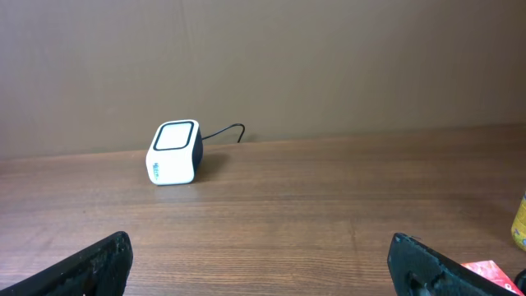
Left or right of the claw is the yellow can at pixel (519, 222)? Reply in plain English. From the hand's current position, the yellow can at pixel (519, 222) is to the right.
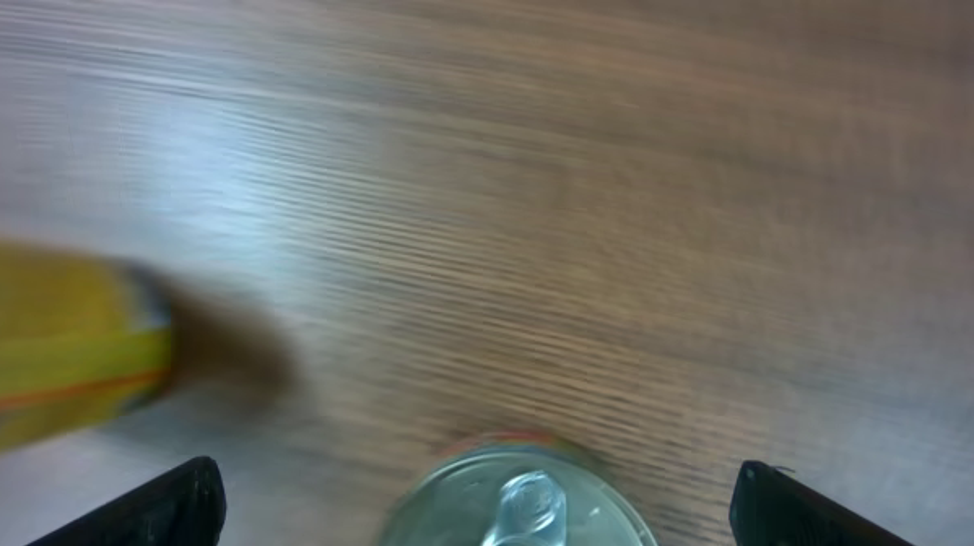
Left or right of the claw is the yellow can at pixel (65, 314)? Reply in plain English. From the hand's current position, the yellow can at pixel (65, 314) is to the left.
